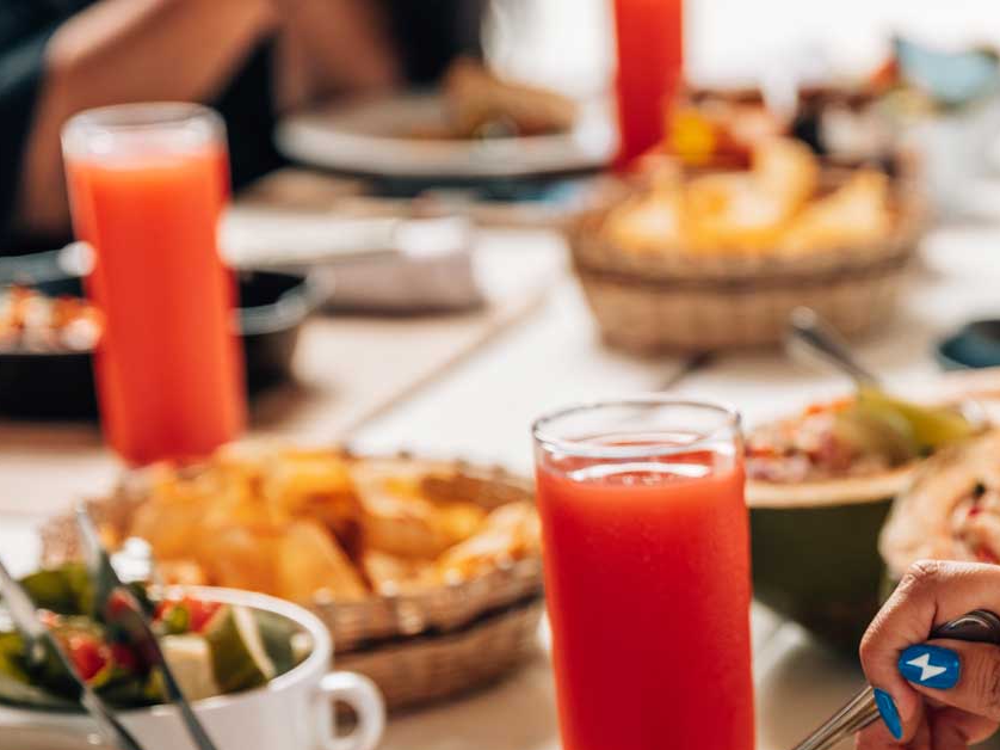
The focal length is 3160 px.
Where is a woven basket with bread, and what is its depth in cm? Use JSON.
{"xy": [349, 553], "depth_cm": 125.3}
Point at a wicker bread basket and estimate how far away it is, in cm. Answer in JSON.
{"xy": [401, 619], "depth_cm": 117.3}
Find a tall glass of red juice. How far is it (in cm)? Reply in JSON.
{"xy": [648, 608], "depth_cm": 100.1}
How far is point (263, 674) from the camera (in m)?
1.081
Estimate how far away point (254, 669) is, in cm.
107.9
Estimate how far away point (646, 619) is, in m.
1.002
